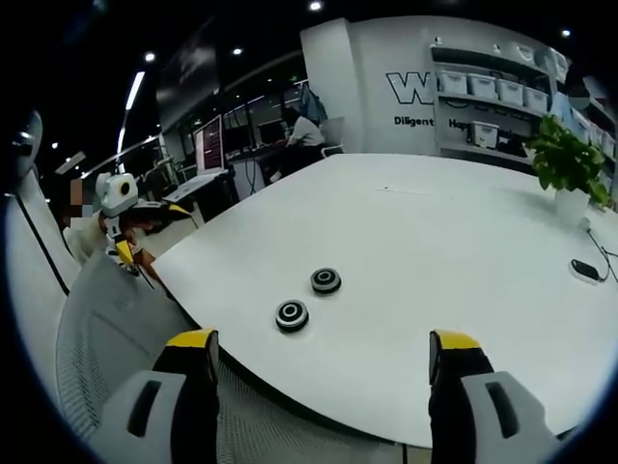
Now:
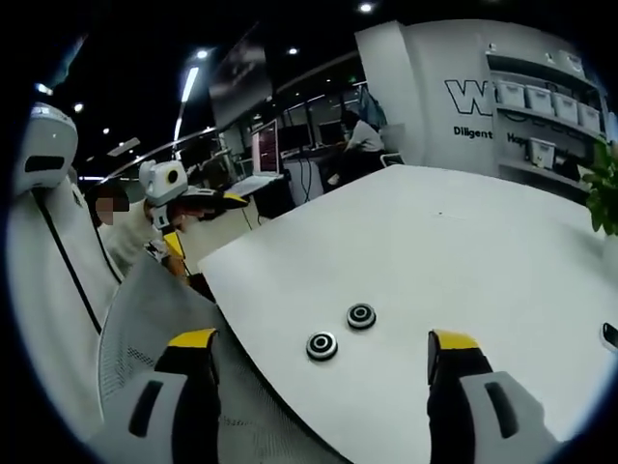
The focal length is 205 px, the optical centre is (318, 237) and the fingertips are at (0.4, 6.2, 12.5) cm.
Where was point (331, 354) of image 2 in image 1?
[302, 322]
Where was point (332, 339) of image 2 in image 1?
[302, 307]
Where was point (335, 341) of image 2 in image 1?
[305, 309]
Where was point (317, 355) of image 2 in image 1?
[287, 324]
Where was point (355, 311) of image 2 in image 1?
[319, 275]
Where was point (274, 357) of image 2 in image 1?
[243, 335]
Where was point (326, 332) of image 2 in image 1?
[294, 299]
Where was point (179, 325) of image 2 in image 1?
[138, 322]
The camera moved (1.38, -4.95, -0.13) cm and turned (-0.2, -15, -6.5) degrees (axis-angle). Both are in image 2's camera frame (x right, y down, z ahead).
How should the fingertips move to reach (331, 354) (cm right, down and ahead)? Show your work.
Same point in image 1: (302, 322)
Lens distortion: too large to triangulate
Estimated depth: about 23.9 cm
Right of the camera: about 1.7 cm
Down from the camera: about 15.5 cm
Offset = (right, down, depth) - fingertips = (1.7, 15.5, 23.9) - (0.4, 6.2, 12.5) = (1.3, 9.3, 11.4) cm
Between the fingers? no
